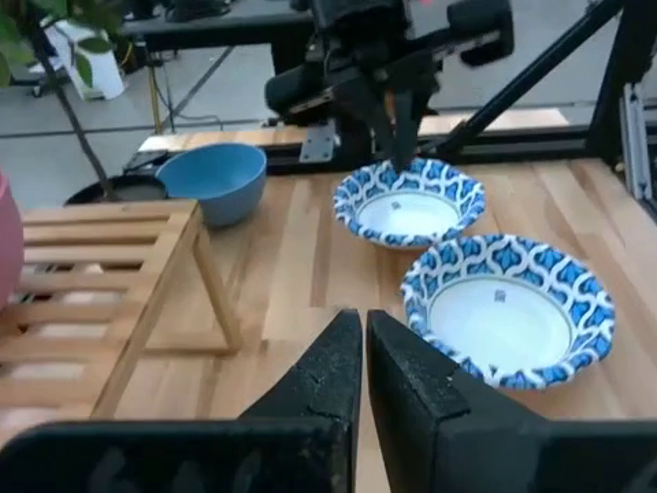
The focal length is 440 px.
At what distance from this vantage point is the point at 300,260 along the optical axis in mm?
542

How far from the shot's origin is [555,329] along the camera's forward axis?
42.0 cm

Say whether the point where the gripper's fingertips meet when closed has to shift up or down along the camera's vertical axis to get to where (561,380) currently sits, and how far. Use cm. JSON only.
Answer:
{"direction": "down", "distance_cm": 8.2}

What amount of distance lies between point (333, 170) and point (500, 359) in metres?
0.40

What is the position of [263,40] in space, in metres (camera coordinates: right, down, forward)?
(-0.149, -0.470, 1.011)

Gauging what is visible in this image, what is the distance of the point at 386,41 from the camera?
32.8 cm

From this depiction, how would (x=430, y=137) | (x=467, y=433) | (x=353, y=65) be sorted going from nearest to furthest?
(x=467, y=433) → (x=353, y=65) → (x=430, y=137)

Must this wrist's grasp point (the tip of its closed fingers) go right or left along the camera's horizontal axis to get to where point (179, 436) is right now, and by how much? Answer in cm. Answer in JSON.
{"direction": "left", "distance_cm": 2.0}

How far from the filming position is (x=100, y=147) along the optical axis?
9.604 ft

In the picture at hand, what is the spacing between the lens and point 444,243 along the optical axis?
1.561 ft

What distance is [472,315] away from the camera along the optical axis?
1.465 feet

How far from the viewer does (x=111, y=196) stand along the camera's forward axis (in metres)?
0.50

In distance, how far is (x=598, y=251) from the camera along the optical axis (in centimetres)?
50.6

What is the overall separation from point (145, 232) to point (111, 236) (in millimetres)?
25

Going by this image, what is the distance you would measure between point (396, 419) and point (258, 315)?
0.41 m

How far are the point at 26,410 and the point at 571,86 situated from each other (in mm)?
2982

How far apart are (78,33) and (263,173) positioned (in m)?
0.25

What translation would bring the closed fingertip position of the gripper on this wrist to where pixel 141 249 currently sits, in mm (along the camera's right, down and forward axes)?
(-138, -18, 194)

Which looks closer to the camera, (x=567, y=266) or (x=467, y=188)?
(x=567, y=266)

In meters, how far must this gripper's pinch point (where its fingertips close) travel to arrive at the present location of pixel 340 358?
0.03

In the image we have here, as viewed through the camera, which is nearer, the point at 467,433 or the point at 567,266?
the point at 467,433

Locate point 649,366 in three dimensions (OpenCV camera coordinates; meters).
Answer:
(0.280, 0.105, 0.386)

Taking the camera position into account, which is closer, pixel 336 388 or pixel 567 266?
pixel 336 388

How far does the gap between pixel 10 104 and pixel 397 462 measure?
4851mm

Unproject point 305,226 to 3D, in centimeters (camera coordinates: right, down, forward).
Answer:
(-3.1, -2.6, 59.5)

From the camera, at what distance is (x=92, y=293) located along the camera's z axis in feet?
0.92

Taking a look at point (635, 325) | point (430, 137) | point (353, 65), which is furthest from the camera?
point (430, 137)
